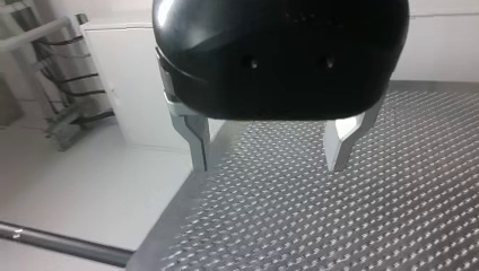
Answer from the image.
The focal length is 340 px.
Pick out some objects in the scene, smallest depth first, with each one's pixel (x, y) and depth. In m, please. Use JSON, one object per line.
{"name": "black metal bar", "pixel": [90, 251], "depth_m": 0.560}
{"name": "white cabinet", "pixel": [437, 47], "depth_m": 1.179}
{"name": "white cabinet", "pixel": [121, 46], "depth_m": 1.631}
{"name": "white metal frame", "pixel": [12, 43], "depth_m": 1.721}

